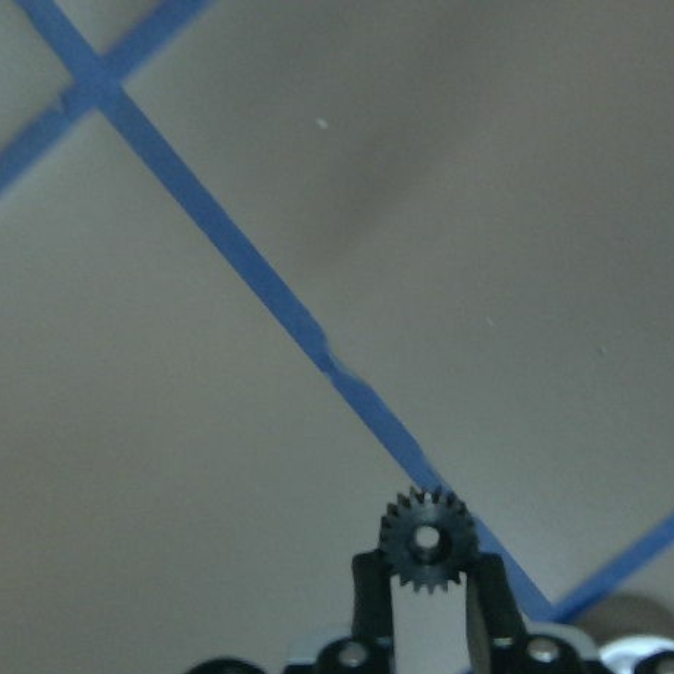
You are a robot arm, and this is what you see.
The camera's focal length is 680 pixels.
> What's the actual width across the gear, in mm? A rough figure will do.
21
